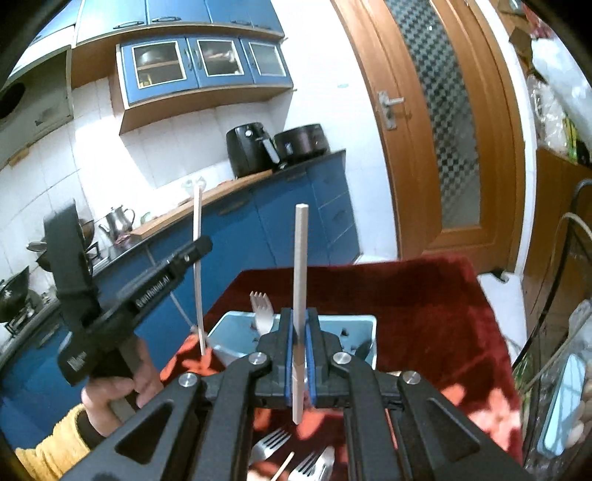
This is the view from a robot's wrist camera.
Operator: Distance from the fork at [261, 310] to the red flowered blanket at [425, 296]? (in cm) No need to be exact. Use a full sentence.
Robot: The distance separating the red flowered blanket at [425, 296] and the fork at [261, 310] is roughly 28 cm.
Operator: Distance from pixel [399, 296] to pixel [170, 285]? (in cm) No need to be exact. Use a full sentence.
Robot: The distance separating pixel [170, 285] and pixel [399, 296] is roughly 36 cm.
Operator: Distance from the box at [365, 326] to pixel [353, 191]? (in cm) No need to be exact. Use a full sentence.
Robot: The distance separating pixel [353, 191] and the box at [365, 326] is roughly 138 cm.
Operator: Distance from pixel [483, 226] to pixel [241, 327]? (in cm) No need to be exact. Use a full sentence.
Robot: The distance separating pixel [241, 327] and pixel [483, 226] is roughly 127 cm.
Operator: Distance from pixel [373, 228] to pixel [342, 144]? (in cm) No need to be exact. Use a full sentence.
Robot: The distance separating pixel [342, 144] and pixel [373, 228] is roughly 62 cm.
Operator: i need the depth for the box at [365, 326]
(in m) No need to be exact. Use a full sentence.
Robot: The range from the camera to the box at [365, 326] is 0.22 m.
